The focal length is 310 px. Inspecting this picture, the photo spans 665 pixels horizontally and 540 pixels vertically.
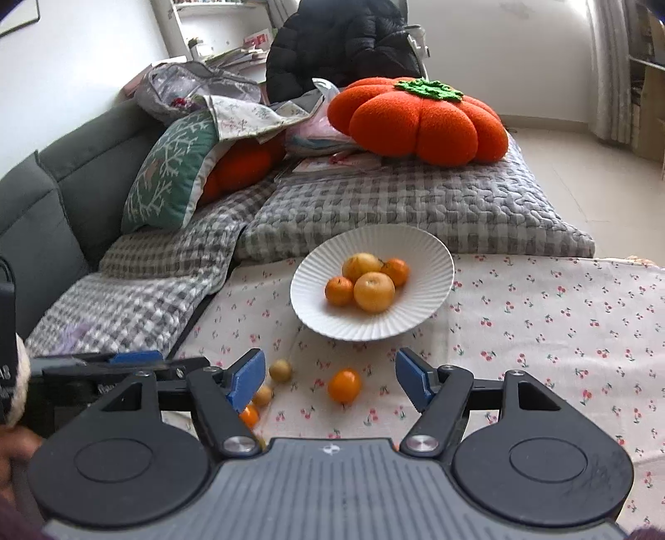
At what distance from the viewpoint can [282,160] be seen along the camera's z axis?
0.79 meters

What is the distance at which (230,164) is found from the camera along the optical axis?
0.65 meters

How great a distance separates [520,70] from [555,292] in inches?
82.61

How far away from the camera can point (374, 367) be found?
336 millimetres

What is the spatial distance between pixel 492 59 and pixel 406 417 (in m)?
2.28

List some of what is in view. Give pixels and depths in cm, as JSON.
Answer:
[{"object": "grey checked quilt", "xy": [416, 208], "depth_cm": 44.6}, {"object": "white ribbed ceramic bowl", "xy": [432, 254], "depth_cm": 39.2}]

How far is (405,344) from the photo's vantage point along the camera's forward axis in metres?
0.35

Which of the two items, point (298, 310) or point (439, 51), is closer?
point (298, 310)

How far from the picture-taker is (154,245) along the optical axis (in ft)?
2.07

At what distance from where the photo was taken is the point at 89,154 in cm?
69.7

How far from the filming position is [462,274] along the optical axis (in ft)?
1.29

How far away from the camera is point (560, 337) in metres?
0.29

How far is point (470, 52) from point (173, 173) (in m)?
2.07

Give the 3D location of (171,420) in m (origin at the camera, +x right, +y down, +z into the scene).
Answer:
(-0.206, 0.179, 0.333)

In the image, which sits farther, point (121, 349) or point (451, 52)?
point (451, 52)

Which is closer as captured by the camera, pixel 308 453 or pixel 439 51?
pixel 308 453

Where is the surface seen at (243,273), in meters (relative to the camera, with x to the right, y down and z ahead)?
(-0.156, -0.015, 0.540)

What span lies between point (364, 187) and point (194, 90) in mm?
843
